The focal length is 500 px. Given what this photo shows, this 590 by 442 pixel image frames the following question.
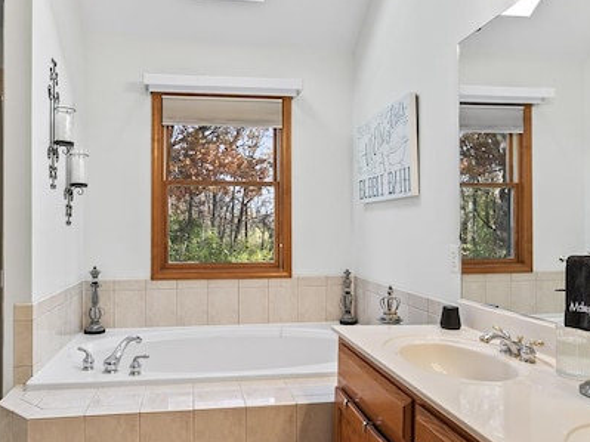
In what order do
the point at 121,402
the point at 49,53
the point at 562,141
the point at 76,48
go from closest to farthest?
the point at 562,141, the point at 121,402, the point at 49,53, the point at 76,48

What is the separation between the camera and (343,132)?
3.49 metres

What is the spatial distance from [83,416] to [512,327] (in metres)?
1.59

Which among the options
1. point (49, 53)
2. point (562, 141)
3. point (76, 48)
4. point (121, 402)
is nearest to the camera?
point (562, 141)

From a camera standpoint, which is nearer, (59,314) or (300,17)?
(59,314)

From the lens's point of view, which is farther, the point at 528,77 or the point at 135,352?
the point at 135,352

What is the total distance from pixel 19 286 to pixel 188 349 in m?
1.22

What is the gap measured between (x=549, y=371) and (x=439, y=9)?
165cm

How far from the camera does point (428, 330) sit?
2.01 meters

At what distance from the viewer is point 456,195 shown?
85.0 inches

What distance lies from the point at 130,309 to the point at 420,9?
2.40 meters

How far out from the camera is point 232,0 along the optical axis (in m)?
3.07

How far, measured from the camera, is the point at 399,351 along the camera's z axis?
1753mm

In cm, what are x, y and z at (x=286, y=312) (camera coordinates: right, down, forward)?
(-7, 62, 337)

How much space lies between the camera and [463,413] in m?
1.08

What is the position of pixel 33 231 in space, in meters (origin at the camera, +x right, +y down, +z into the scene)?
(-1.12, 0.04, 2.06)

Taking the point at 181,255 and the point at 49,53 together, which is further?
the point at 181,255

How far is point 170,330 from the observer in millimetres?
3114

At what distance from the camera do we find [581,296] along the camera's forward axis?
118 cm

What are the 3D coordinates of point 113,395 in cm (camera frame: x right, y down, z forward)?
(-75, 72, 201)

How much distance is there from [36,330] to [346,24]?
2.57 meters

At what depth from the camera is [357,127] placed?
3.38m

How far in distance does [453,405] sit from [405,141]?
165cm
